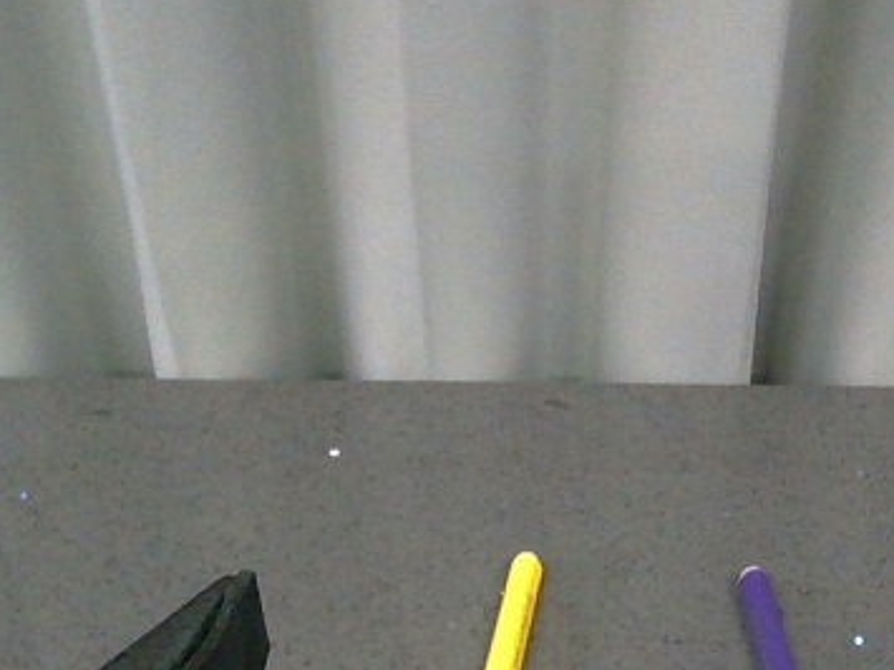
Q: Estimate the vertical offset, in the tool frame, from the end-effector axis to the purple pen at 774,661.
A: Down 25.3 cm
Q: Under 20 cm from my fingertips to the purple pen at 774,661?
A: No
